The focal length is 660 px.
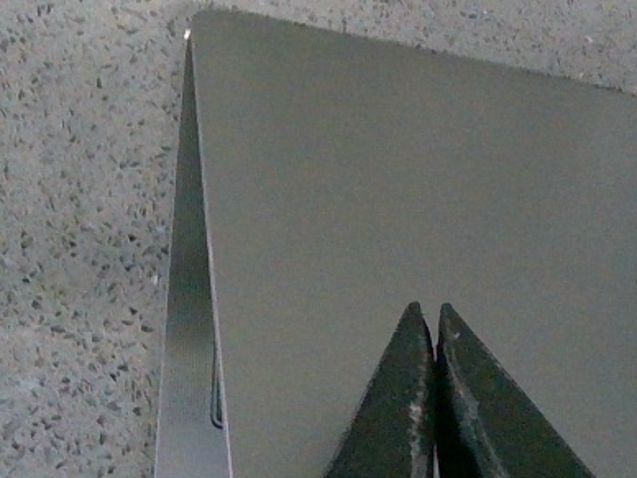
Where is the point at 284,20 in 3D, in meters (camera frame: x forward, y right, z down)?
(0.210, -0.011, -0.071)

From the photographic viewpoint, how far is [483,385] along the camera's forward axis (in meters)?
0.078

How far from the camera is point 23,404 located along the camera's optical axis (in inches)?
6.63

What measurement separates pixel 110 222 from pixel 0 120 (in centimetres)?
3.9

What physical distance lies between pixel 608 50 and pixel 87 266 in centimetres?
23.4

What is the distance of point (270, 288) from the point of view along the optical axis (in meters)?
0.167

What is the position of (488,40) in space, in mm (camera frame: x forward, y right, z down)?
(252, 68, -79)

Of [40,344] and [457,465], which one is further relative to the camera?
[40,344]

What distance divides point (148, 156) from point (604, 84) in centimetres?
19.7

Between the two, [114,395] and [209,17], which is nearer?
[114,395]

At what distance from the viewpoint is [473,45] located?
0.248m

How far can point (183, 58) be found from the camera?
0.658ft

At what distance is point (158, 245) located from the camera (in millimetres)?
187

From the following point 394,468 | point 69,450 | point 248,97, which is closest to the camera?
point 394,468

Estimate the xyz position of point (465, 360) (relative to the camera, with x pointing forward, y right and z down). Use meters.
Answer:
(0.083, 0.019, 0.015)

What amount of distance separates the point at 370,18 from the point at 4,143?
12.8 cm

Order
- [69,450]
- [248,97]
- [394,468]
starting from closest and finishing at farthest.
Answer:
[394,468] → [69,450] → [248,97]

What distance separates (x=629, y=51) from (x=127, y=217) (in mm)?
232

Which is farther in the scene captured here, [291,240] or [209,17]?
[209,17]

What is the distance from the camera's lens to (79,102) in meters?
0.186

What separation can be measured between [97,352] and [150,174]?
51 millimetres

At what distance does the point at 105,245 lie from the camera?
0.598 feet

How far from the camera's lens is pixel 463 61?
23.5 cm
